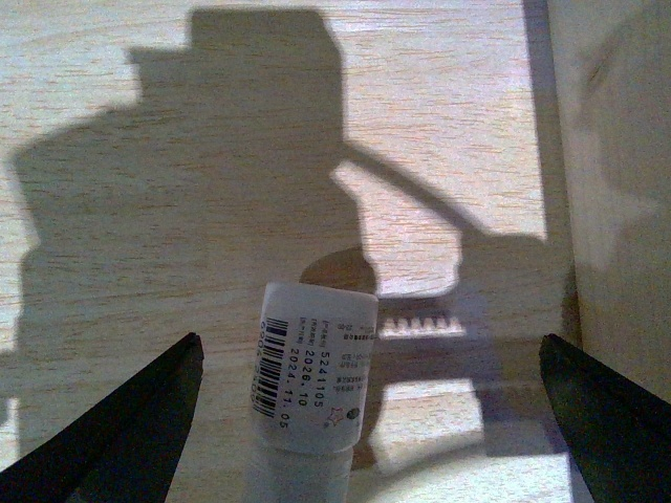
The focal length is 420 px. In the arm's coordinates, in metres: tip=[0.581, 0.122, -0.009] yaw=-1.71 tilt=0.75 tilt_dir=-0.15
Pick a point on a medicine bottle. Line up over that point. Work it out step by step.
Medicine bottle: pixel (311, 367)
Going straight down, the gripper lands at: (368, 350)
Error right in the image ~ -0.014 m
Error up in the image ~ -0.004 m
Image right, in the arm's axes = (cos(yaw), sin(yaw)) = (cos(-1.71), sin(-1.71)) = (-0.139, -0.990)
Image up, in the arm's axes = (-sin(yaw), cos(yaw)) = (0.990, -0.139)
Move = error right * image right + error up * image up = -0.014 * (-0.139, -0.990) + (-0.004) * (0.990, -0.139) = (-0.002, 0.014) m
Target = tip + move = (0.581, 0.122) + (-0.002, 0.014) = (0.579, 0.136) m
Length of the move = sqrt((-0.002)**2 + 0.014**2) = 0.014 m
Lined up before moving (within 0.02 m)? 0.014 < 0.02, so yes
